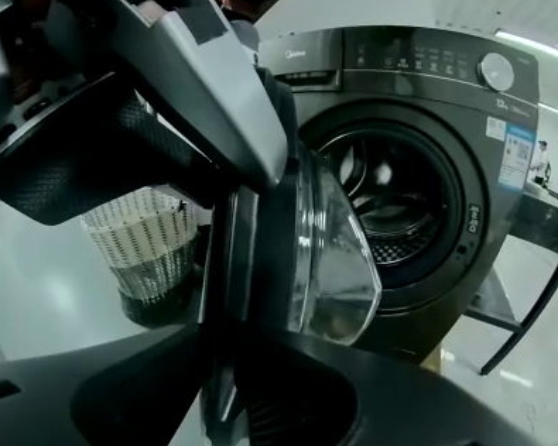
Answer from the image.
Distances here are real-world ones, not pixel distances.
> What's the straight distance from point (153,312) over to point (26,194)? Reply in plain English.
From point (153,312) to point (26,194) it is 75.0cm.
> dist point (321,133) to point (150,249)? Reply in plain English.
From point (321,133) to point (150,249) it is 54.7cm.
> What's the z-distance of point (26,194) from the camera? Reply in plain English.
Point (26,194) has a depth from the camera of 5.5cm.
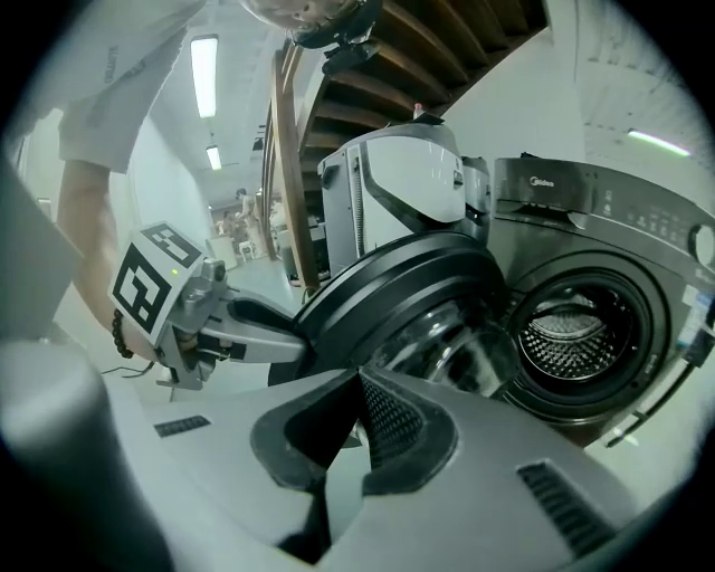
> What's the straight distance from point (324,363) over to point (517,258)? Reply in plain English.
From point (324,363) to point (517,258) it is 144.5cm.
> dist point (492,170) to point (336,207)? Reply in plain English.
From point (492,170) to point (336,207) it is 146.7cm.
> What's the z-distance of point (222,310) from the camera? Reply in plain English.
Point (222,310) has a depth from the camera of 13.0cm.
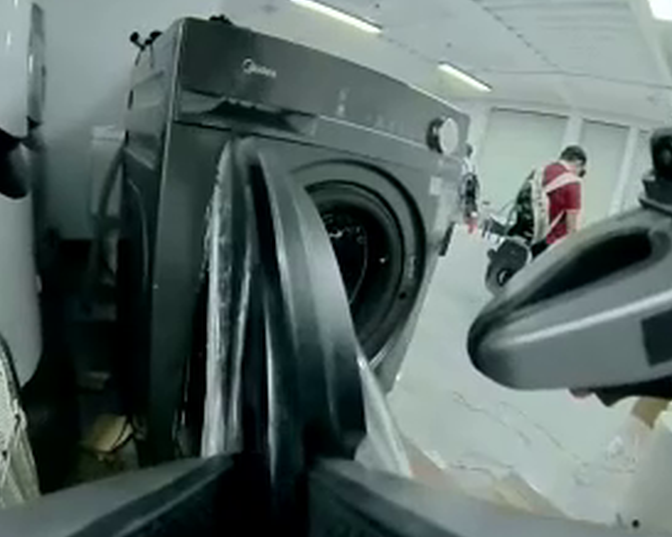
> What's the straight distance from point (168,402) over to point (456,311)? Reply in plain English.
From point (168,402) to point (456,311) it is 285.0cm.
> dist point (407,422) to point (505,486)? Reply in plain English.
From point (407,422) to point (505,486) it is 50.3cm.
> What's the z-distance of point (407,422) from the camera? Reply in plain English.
Point (407,422) has a depth from the camera of 163.6cm.
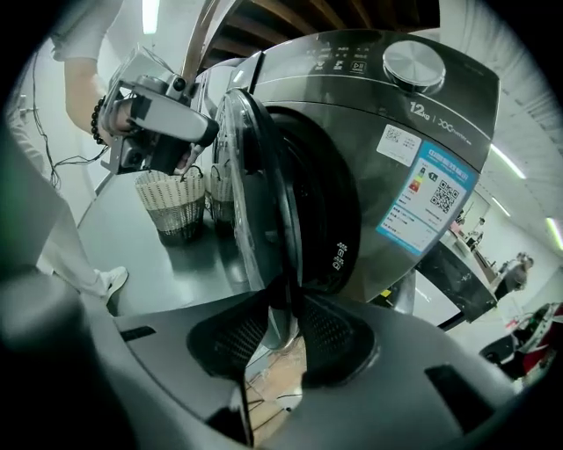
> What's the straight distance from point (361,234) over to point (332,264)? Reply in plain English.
From point (361,234) to point (332,264) it is 7.6cm.
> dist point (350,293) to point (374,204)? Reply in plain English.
From point (350,293) to point (374,204) it is 15.0cm.
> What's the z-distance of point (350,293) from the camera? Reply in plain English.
Point (350,293) has a depth from the camera of 19.2cm.
